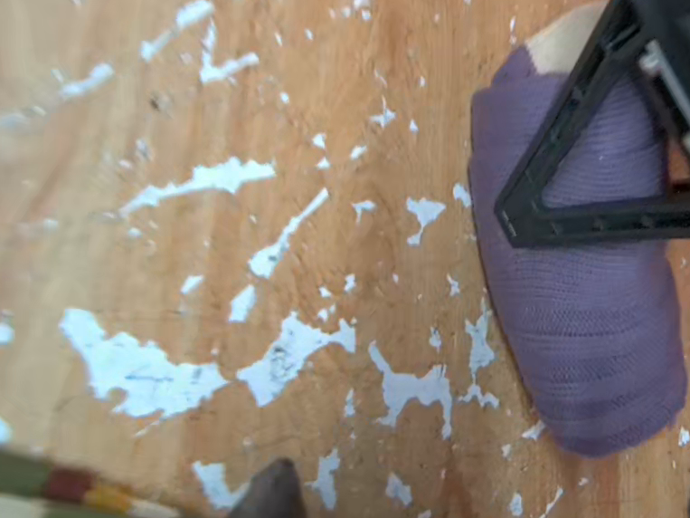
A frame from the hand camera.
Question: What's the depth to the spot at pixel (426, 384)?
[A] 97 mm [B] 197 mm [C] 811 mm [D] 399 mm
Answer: B

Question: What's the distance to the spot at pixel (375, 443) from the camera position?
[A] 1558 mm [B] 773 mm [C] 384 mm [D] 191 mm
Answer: D

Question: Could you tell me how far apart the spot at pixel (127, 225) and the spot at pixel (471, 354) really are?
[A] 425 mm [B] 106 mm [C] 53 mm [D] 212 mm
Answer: B

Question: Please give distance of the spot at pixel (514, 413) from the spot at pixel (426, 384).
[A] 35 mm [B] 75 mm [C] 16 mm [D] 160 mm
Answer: A

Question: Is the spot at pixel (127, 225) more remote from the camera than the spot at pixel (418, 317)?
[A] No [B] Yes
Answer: A

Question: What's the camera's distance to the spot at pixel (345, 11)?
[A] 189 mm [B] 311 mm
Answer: A

